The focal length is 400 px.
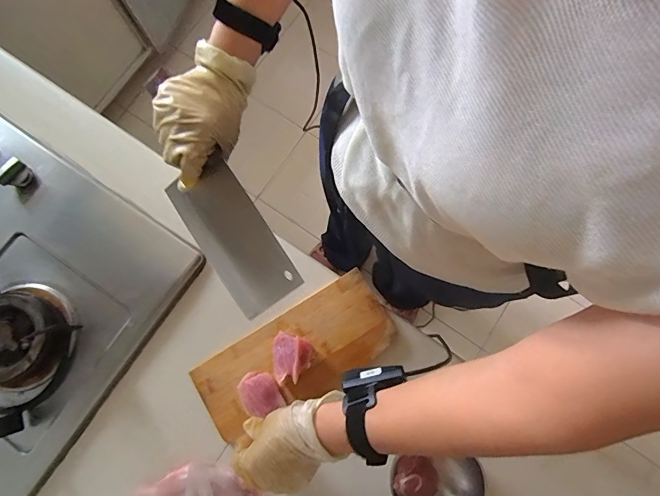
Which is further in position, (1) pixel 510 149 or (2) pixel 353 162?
(2) pixel 353 162

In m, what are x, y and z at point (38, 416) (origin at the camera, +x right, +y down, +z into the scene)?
(-0.404, 0.234, 0.558)

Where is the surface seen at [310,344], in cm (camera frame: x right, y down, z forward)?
(-2.6, 13.0, 54.1)

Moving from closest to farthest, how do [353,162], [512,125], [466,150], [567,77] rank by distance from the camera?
[567,77] → [512,125] → [466,150] → [353,162]

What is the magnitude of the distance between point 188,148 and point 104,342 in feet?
1.124

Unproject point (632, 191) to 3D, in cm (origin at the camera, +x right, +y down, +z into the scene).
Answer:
(13.1, -2.5, 17.4)

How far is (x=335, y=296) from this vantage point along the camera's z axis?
22.75 inches

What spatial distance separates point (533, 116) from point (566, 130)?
1.6 cm

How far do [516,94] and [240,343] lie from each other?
48.2 centimetres

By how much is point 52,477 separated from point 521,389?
1.999 feet

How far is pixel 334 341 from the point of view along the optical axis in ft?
1.854

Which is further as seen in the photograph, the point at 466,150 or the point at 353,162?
the point at 353,162

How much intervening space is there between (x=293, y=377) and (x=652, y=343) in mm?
401

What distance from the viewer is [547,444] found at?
271 mm

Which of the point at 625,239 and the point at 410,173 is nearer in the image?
the point at 625,239

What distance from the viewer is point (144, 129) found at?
147.0cm

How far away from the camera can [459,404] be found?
0.316m

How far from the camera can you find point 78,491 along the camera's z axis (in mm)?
546

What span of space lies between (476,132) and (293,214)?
1122mm

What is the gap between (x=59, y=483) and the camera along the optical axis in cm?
54.3

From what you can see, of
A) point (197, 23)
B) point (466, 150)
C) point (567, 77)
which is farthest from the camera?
point (197, 23)

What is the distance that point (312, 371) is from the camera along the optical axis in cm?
55.6

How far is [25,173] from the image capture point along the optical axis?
23.64 inches
